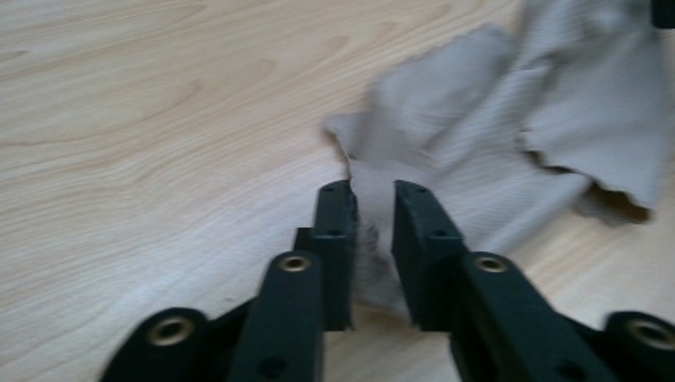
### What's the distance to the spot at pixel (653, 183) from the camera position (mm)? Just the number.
168

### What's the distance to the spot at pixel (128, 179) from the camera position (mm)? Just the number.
156

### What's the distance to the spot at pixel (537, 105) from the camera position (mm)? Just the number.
179

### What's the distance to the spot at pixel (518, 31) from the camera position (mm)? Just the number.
232

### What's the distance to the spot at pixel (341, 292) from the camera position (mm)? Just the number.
77

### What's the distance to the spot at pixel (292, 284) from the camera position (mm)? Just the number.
65

